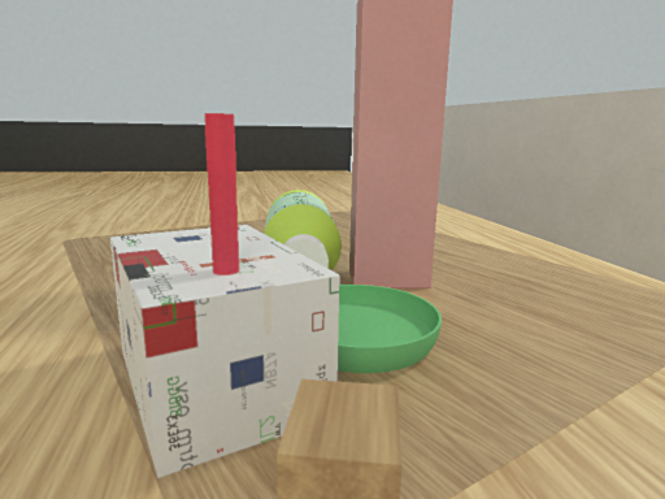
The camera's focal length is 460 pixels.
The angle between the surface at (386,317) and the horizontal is 0 degrees.
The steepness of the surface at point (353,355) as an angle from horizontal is 83 degrees.
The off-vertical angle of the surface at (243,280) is 90 degrees.
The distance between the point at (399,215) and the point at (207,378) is 195 mm.
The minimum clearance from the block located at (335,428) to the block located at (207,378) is 26 mm.
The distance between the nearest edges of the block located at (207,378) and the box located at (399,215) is 89 mm.
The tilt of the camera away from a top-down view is 75 degrees.
